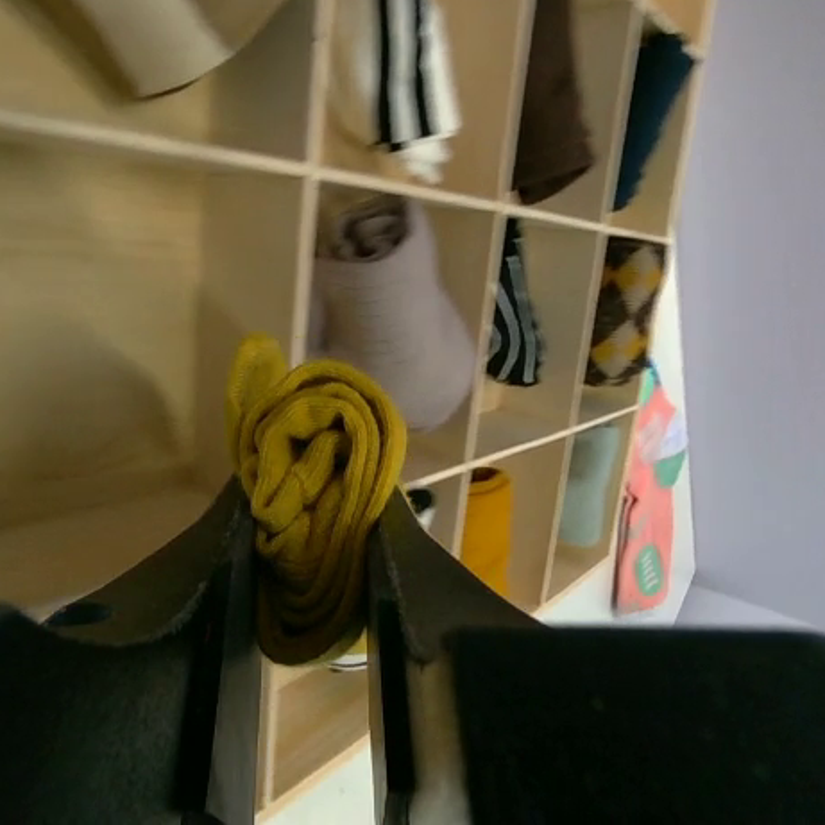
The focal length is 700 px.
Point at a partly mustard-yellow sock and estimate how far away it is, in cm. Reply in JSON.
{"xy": [319, 435], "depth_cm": 12.6}
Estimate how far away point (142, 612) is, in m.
0.07
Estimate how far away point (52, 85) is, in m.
0.18
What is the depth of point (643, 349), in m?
0.41
